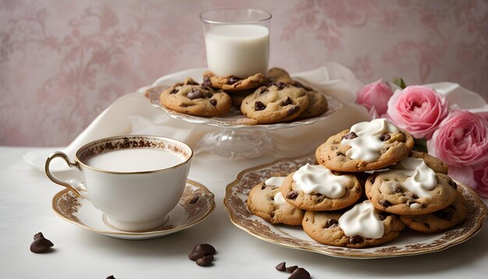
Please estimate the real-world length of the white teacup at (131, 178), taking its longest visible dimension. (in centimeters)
12.5 centimeters.
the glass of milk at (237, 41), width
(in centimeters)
8.1 centimeters.
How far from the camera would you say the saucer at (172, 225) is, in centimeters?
90.5 centimeters.
